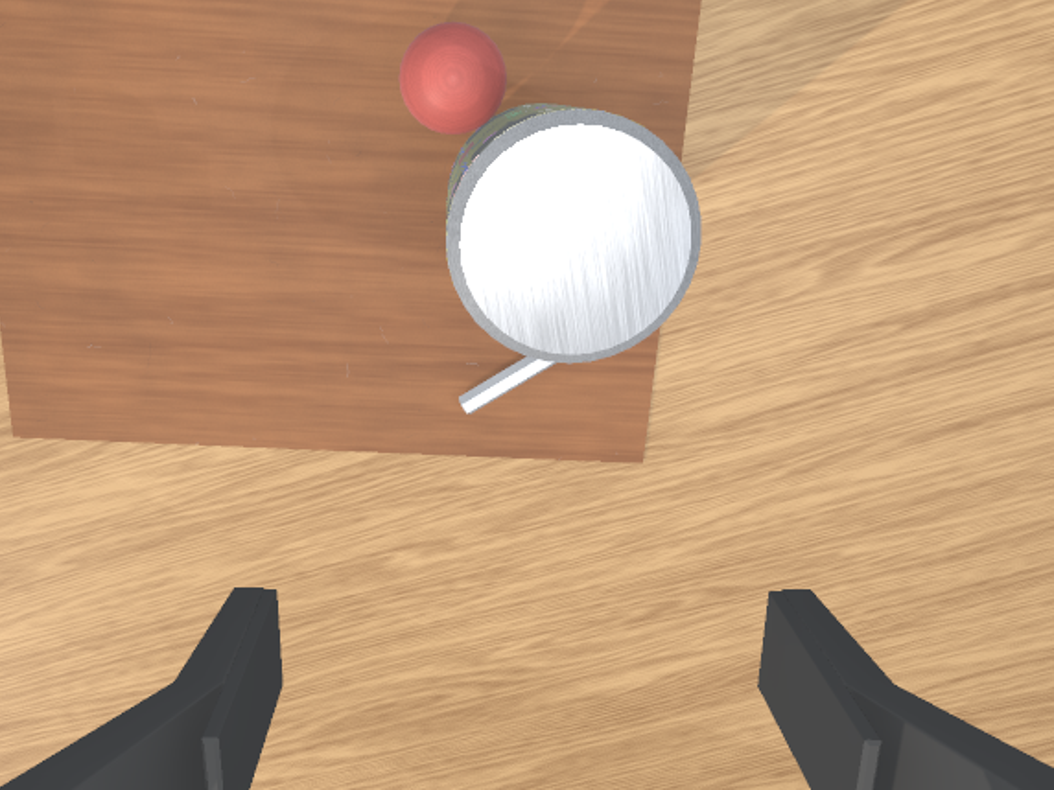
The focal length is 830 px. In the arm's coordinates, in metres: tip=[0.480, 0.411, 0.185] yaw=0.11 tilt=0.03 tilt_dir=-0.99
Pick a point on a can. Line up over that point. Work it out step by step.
Can: at (570, 231)
Where the gripper would land: (478, 301)
Error right in the picture ≈ 0.022 m
Error up in the picture ≈ 0.048 m
Picture right, in the arm's axes = (cos(yaw), sin(yaw)) = (cos(0.11), sin(0.11)) = (0.994, 0.110)
Picture up, in the arm's axes = (-sin(yaw), cos(yaw)) = (-0.110, 0.994)
Move = error right * picture right + error up * picture up = 0.022 * (0.994, 0.110) + 0.048 * (-0.110, 0.994) = (0.017, 0.050) m
New position = tip + move = (0.480, 0.411) + (0.017, 0.050) = (0.497, 0.461) m
Length of the move = sqrt(0.017^2 + 0.050^2) = 0.053 m
Lined up to begin with (within 0.02 m)? 0.053 >= 0.02, so no
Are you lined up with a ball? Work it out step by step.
Ball: at (452, 78)
Where the gripper would land: (478, 301)
Error right in the picture ≈ -0.011 m
Error up in the picture ≈ 0.090 m
Picture right, in the arm's axes = (cos(yaw), sin(yaw)) = (cos(0.11), sin(0.11)) = (0.994, 0.110)
Picture up, in the arm's axes = (-sin(yaw), cos(yaw)) = (-0.110, 0.994)
Move = error right * picture right + error up * picture up = -0.011 * (0.994, 0.110) + 0.090 * (-0.110, 0.994) = (-0.021, 0.088) m
New position = tip + move = (0.480, 0.411) + (-0.021, 0.088) = (0.459, 0.499) m
Length of the move = sqrt((-0.021)^2 + 0.088^2) = 0.090 m
Lined up (within 0.02 m)? 0.090 >= 0.02, so no
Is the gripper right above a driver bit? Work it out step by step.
Driver bit: at (502, 383)
Where the gripper would land: (478, 301)
Error right in the picture ≈ 0.010 m
Error up in the picture ≈ -0.034 m
Picture right, in the arm's axes = (cos(yaw), sin(yaw)) = (cos(0.11), sin(0.11)) = (0.994, 0.110)
Picture up, in the arm's axes = (-sin(yaw), cos(yaw)) = (-0.110, 0.994)
Move = error right * picture right + error up * picture up = 0.010 * (0.994, 0.110) + (-0.034) * (-0.110, 0.994) = (0.014, -0.033) m
New position = tip + move = (0.480, 0.411) + (0.014, -0.033) = (0.494, 0.378) m
Length of the move = sqrt(0.014^2 + (-0.033)^2) = 0.036 m
Lined up (within 0.02 m)? 0.036 >= 0.02, so no
